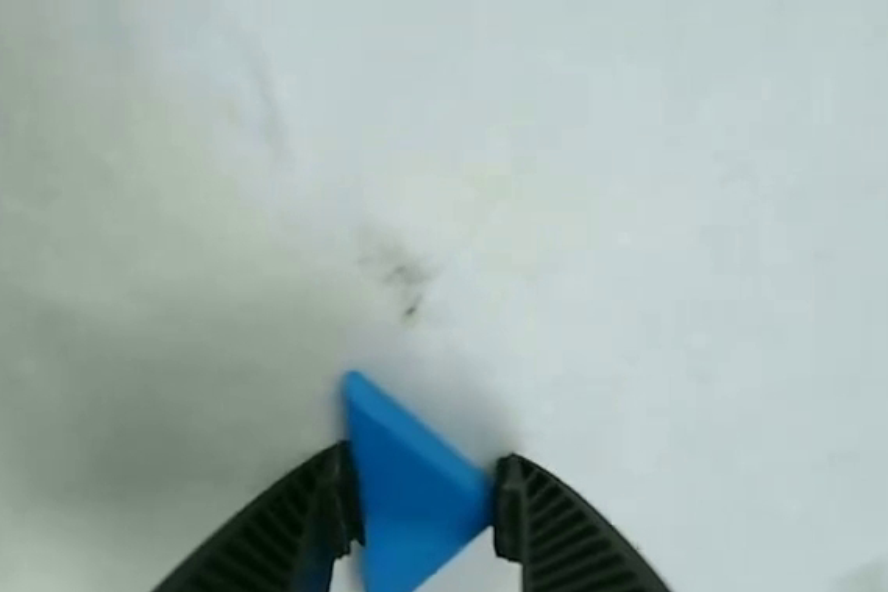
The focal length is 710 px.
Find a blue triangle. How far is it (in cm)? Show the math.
Position in the image: (423, 495)
Opposite edges: (361, 498), (488, 484)
Size in pixels = √((488 − 361)² + (498 − 484)²) = 128 px
True size ≈ 2.4 cm
Distance = focal length × true size ÷ size in pixels = 710 × 2.4 ÷ 128 = 13.3 cm
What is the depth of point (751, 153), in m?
0.124
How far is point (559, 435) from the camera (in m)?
0.145
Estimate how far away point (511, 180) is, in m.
0.121
